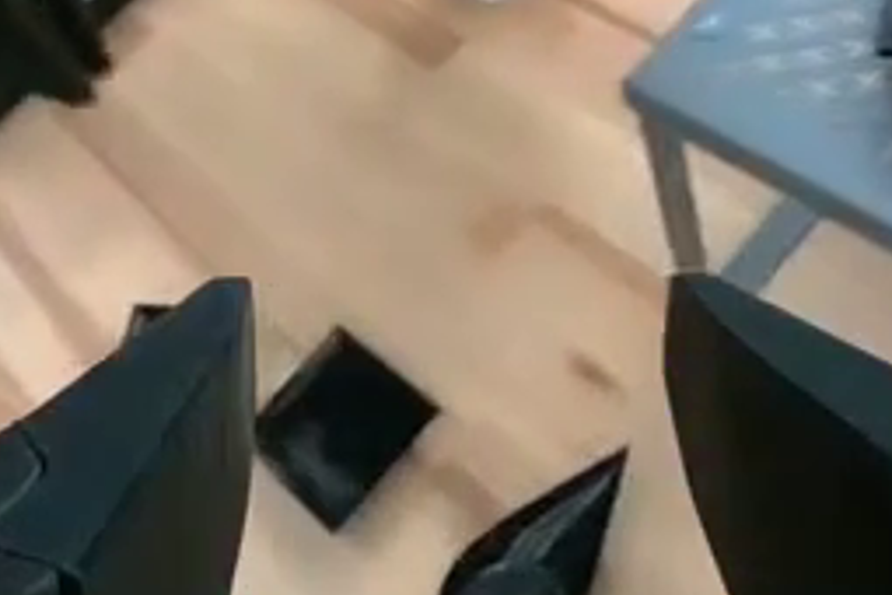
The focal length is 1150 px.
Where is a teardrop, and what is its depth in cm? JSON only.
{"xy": [533, 568], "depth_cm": 39.1}
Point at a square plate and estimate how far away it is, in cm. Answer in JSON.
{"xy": [344, 428], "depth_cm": 45.3}
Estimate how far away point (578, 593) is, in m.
0.38
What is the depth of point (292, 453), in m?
0.46
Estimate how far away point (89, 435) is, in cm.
7.3
